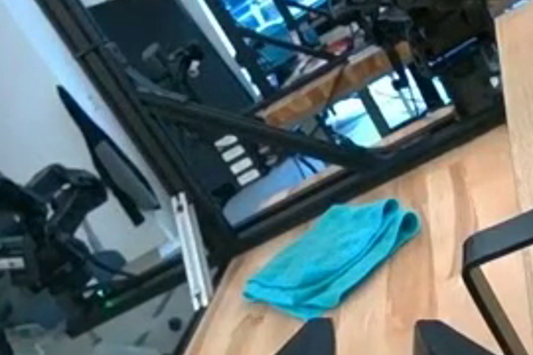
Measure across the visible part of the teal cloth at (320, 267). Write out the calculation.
True size ≈ 15.6 cm
Opposite edges: (275, 307), (396, 202)
Size in the image = √((396 − 275)² + (307 − 202)²) = 160 px
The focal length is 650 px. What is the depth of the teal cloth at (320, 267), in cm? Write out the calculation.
Depth = focal length × true size / size in the image = 650 × 15.6 / 160 = 63.4 cm
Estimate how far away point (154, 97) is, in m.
0.782
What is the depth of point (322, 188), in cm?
82.5
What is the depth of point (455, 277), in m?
0.493
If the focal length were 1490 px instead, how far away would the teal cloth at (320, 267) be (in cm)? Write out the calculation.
Depth = focal length × true size / size in the image = 1490 × 15.6 / 160 = 145.3 cm
